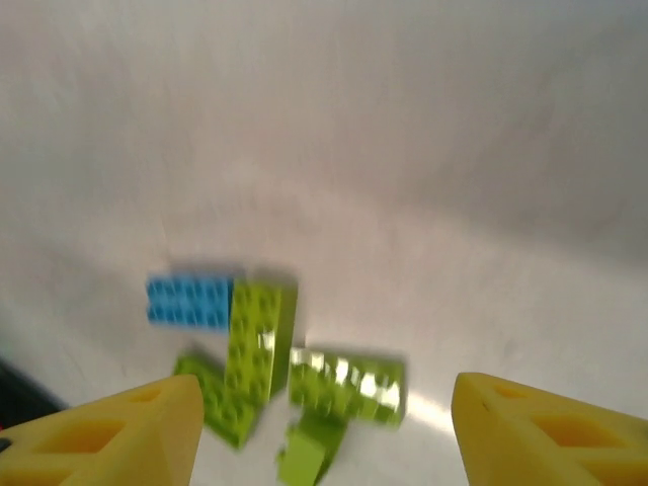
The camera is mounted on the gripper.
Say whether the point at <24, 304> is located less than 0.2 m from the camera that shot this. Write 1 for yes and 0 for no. 0
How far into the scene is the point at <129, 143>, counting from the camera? Approximately 28.3 cm.
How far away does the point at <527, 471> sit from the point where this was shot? Approximately 6.1 cm.
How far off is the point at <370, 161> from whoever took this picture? Approximately 20.9 cm.
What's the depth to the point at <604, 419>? Approximately 6.7 cm.
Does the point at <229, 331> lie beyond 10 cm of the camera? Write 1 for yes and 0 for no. 1
